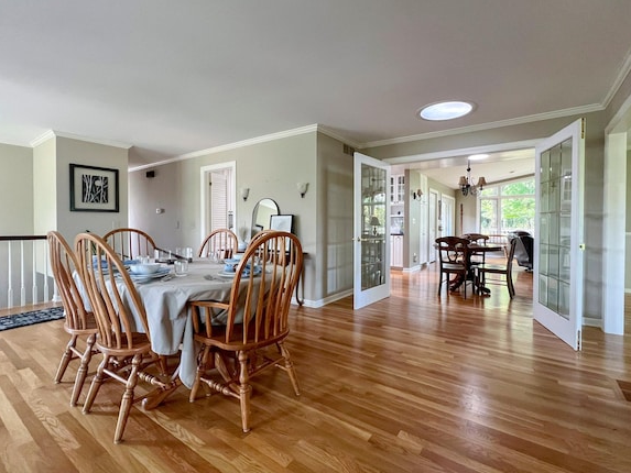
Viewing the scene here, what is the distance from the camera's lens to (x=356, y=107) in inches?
132

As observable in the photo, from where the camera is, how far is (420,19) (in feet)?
6.31

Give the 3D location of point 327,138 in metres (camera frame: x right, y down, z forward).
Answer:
(0.17, -1.29, 4.25)

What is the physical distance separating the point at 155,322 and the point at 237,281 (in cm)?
46

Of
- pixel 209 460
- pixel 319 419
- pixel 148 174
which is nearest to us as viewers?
pixel 209 460

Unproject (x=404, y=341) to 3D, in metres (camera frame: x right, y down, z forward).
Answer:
(0.81, 0.95, 2.83)

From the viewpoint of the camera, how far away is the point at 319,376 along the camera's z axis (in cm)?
216

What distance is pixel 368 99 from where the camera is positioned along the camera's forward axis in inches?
124

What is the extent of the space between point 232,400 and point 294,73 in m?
2.43

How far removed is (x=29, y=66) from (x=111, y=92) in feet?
1.94

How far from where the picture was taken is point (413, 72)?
2563 millimetres

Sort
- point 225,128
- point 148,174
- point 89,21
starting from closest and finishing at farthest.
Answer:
point 89,21 → point 225,128 → point 148,174

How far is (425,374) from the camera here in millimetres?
2182

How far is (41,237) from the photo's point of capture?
13.5 ft

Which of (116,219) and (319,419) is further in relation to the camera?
(116,219)

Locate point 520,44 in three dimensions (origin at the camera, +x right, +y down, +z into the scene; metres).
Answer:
(1.39, -1.30, 2.16)

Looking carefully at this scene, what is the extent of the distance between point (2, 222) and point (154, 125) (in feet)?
9.44

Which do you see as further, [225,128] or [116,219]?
[116,219]

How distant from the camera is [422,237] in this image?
26.2 feet

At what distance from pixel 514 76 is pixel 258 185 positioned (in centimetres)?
326

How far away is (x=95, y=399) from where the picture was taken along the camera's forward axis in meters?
1.90

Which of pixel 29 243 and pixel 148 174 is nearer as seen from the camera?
pixel 29 243

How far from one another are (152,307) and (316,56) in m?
2.01
